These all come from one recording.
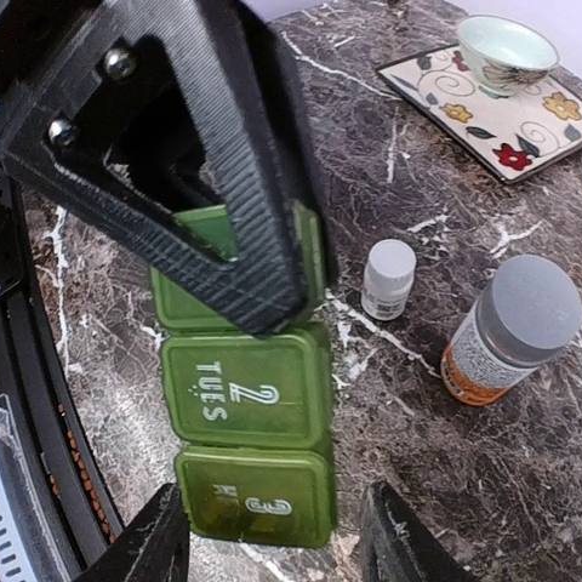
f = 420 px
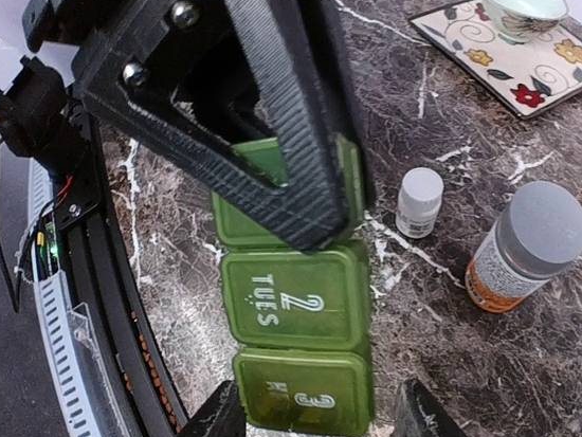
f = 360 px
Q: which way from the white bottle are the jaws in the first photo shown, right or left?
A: left
